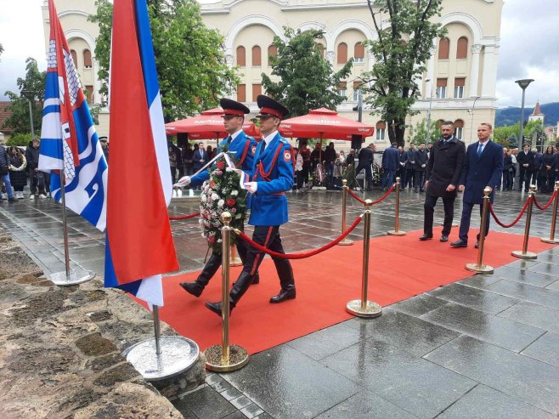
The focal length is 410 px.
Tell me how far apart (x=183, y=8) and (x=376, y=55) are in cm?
911

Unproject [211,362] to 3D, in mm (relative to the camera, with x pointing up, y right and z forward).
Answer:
(-1117, -493, 2988)

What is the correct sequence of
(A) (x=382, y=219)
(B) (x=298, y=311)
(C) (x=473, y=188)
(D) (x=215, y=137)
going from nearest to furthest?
(B) (x=298, y=311) → (C) (x=473, y=188) → (A) (x=382, y=219) → (D) (x=215, y=137)

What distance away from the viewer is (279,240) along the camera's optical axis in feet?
13.8

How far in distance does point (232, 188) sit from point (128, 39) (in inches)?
73.4

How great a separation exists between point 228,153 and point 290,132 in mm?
10820

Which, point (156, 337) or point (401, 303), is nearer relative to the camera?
point (156, 337)

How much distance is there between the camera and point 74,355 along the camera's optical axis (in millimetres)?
2473

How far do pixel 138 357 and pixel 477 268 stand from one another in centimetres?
449

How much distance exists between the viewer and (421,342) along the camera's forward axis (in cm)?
341

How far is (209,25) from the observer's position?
4081cm

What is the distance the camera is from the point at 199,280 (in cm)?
419

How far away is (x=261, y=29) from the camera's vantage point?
132 ft

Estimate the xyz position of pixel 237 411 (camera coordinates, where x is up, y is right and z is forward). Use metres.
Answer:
(-1.22, -0.25, 2.47)

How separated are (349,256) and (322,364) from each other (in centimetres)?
323

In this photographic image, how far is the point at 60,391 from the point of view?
210 cm

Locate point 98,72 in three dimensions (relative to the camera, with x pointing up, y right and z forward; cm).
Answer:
(636, -840, 1903)

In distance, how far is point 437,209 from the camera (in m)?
11.5

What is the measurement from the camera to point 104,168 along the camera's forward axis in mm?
4293

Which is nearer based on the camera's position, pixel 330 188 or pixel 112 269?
pixel 112 269

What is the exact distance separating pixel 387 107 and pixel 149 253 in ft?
56.6

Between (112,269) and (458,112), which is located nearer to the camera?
(112,269)

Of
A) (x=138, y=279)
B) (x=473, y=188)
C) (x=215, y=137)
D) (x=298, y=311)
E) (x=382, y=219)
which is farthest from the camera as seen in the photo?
(x=215, y=137)
